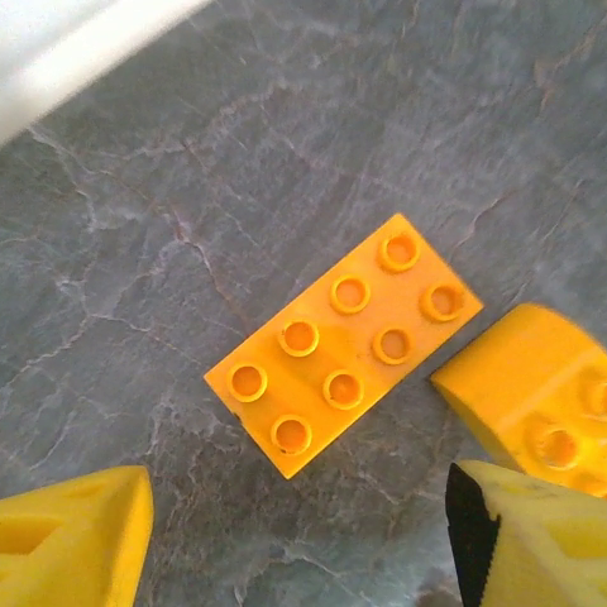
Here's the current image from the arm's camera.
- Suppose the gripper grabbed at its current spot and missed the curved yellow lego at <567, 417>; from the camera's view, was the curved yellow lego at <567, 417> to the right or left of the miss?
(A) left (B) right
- B
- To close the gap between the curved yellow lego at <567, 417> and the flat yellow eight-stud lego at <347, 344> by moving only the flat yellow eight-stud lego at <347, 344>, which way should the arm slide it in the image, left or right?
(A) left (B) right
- B
